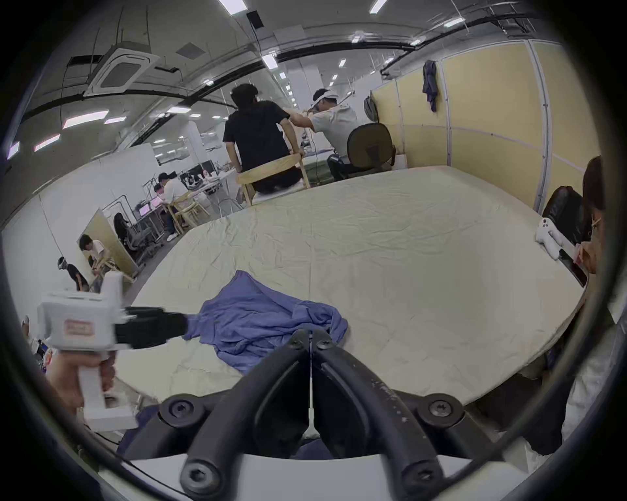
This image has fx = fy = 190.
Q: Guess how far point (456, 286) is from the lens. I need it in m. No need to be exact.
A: 0.33 meters
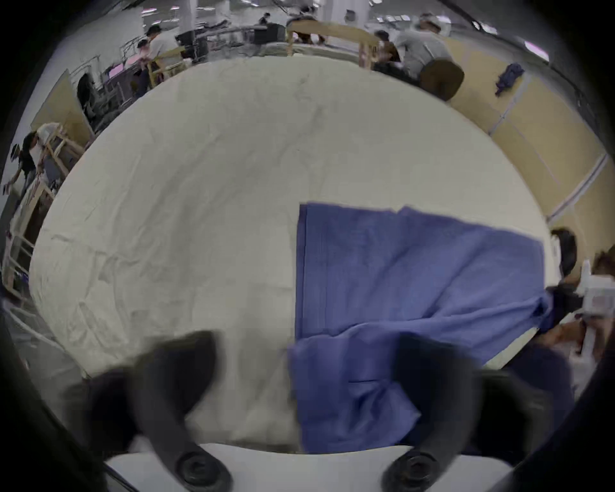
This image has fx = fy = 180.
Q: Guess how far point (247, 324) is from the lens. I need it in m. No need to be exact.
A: 0.11 meters
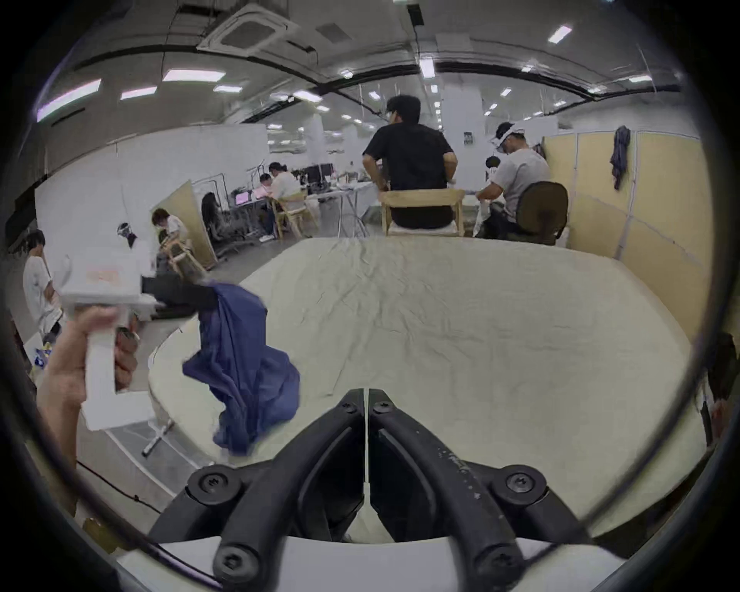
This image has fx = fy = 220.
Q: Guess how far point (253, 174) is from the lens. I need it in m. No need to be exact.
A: 4.39 meters
